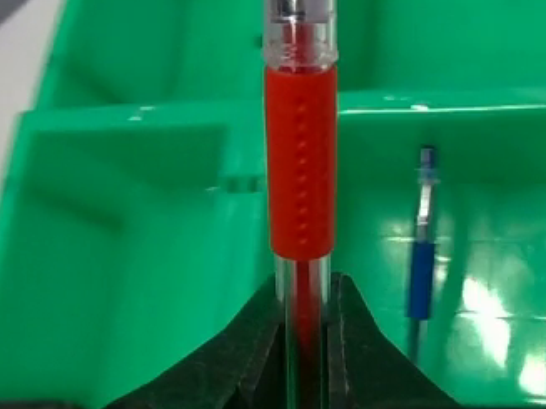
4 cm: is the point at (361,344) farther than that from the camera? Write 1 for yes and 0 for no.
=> 1
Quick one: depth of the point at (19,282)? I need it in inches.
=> approximately 11.4 in
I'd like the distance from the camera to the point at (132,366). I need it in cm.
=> approximately 32.7 cm
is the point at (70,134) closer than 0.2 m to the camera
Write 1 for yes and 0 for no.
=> 0
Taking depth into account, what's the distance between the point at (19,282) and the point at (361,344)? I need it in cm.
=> approximately 22.7 cm
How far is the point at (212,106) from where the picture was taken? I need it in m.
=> approximately 0.257 m
